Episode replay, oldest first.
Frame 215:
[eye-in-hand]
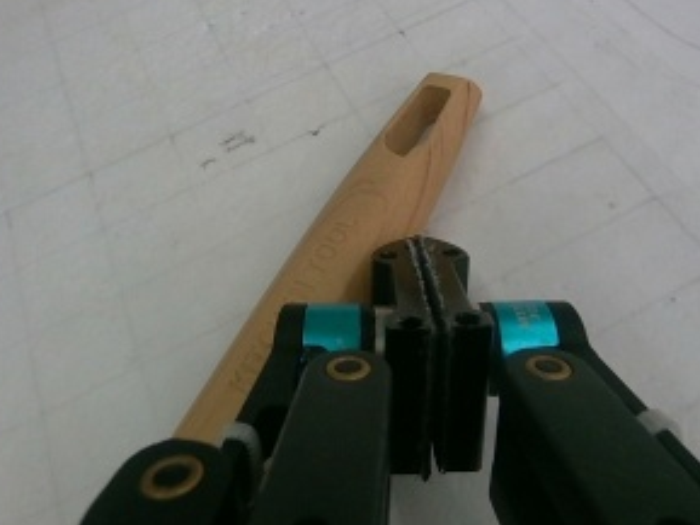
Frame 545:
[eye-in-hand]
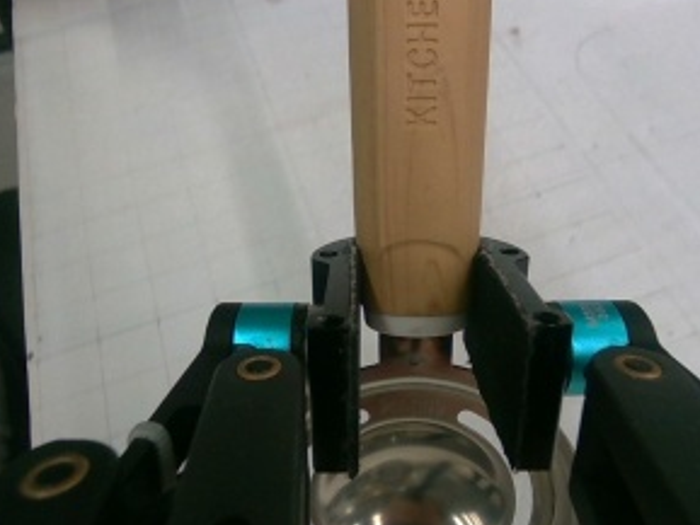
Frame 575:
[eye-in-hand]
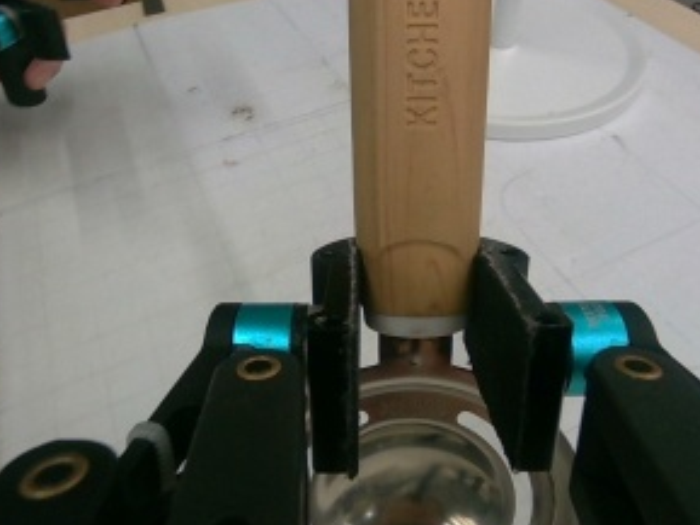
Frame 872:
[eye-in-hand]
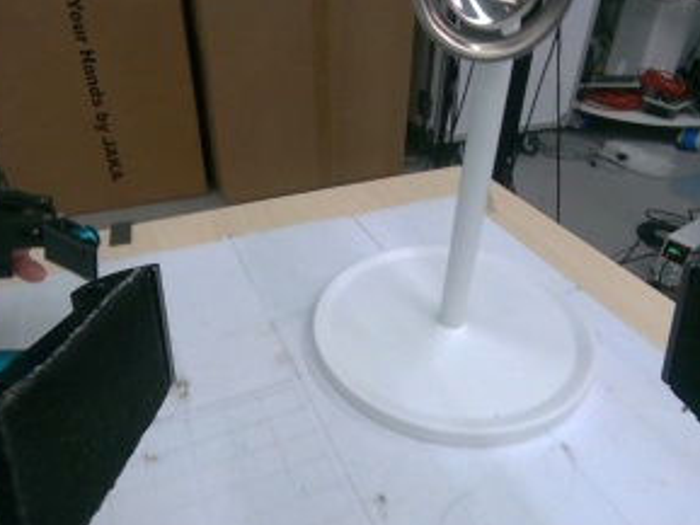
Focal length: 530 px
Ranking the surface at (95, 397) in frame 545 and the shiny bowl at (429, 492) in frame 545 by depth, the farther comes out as the surface at (95, 397) in frame 545.
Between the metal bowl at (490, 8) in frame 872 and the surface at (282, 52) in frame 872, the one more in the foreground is the metal bowl at (490, 8) in frame 872.
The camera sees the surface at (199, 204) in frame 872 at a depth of 187 cm.
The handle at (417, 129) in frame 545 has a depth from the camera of 9 cm.
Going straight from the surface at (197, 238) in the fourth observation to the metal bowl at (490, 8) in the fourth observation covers 38 cm.
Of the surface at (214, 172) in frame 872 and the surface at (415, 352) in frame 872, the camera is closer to the surface at (415, 352) in frame 872.
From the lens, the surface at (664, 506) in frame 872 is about 28 cm away.
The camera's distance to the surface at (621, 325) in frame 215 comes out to 10 cm.
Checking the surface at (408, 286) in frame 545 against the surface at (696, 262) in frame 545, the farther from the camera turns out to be the surface at (696, 262) in frame 545.
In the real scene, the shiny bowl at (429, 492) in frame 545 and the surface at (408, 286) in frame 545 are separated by 4 cm, point to point.
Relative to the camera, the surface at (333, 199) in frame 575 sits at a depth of 31 cm.
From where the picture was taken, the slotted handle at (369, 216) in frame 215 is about 10 cm away.
